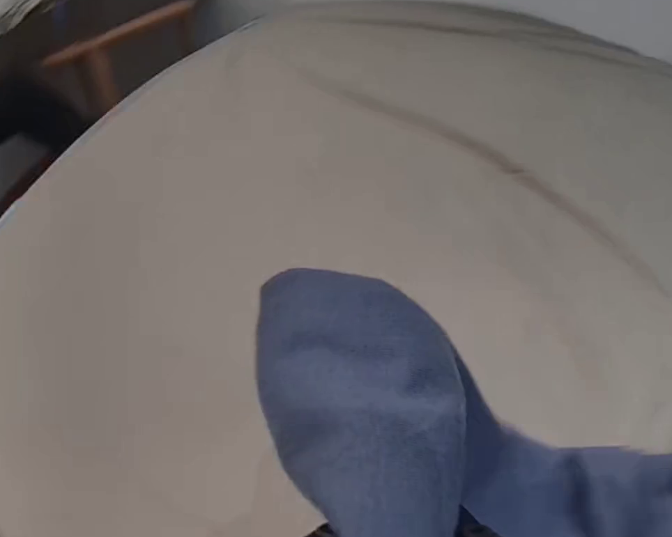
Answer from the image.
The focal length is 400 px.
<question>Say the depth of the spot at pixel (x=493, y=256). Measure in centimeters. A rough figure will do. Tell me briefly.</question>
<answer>Roughly 31 cm from the viewpoint.</answer>
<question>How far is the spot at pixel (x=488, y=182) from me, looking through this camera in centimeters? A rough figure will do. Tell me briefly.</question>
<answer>Estimated at 39 cm.</answer>
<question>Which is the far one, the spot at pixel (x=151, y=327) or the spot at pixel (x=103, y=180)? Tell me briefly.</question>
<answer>It would be the spot at pixel (x=103, y=180).</answer>
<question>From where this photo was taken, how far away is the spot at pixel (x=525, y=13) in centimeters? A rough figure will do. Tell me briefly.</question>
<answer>The depth is 100 cm.</answer>
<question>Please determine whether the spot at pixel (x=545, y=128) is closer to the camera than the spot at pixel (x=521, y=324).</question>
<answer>No</answer>
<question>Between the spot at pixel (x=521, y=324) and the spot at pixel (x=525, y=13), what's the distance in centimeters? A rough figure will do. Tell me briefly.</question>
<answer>They're about 121 cm apart.</answer>
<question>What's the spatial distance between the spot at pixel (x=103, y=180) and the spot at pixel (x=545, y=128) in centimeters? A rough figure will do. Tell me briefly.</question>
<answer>Somewhere around 60 cm.</answer>
